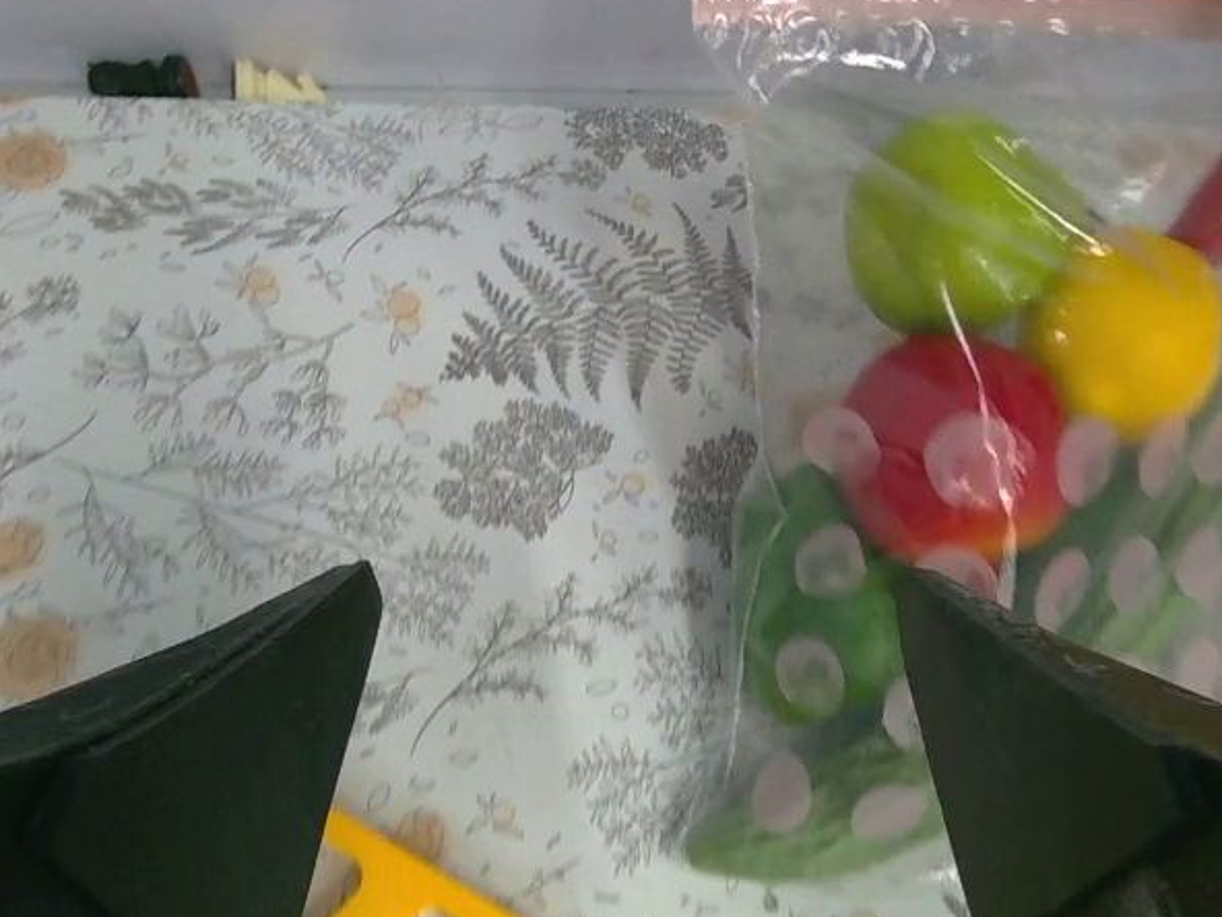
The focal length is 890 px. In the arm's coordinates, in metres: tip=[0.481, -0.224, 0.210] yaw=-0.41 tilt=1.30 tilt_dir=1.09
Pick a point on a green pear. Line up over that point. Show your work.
Green pear: pixel (967, 213)
Going straight down, the gripper lands at: (507, 740)
Error right in the image ≈ 0.115 m
Error up in the image ≈ 0.142 m
Image right, in the arm's axes = (cos(yaw), sin(yaw)) = (cos(-0.41), sin(-0.41)) = (0.917, -0.399)
Image up, in the arm's axes = (-sin(yaw), cos(yaw)) = (0.399, 0.917)
Move = error right × image right + error up × image up = 0.115 × (0.917, -0.399) + 0.142 × (0.399, 0.917) = (0.162, 0.084) m
New position = tip + move = (0.481, -0.224) + (0.162, 0.084) = (0.643, -0.140) m
Distance to move = √(0.162² + 0.084²) = 0.182 m
Already lined up (within 0.02 m)? 0.182 ≥ 0.02, so no
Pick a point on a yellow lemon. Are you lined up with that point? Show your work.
Yellow lemon: pixel (1126, 331)
Going straight down, the gripper lands at: (507, 740)
Error right in the image ≈ 0.164 m
Error up in the image ≈ 0.107 m
Image right, in the arm's axes = (cos(yaw), sin(yaw)) = (cos(-0.41), sin(-0.41)) = (0.917, -0.399)
Image up, in the arm's axes = (-sin(yaw), cos(yaw)) = (0.399, 0.917)
Move = error right × image right + error up × image up = 0.164 × (0.917, -0.399) + 0.107 × (0.399, 0.917) = (0.193, 0.033) m
New position = tip + move = (0.481, -0.224) + (0.193, 0.033) = (0.674, -0.191) m
Distance to move = √(0.193² + 0.033²) = 0.196 m
Lined up (within 0.02 m)? 0.196 ≥ 0.02, so no
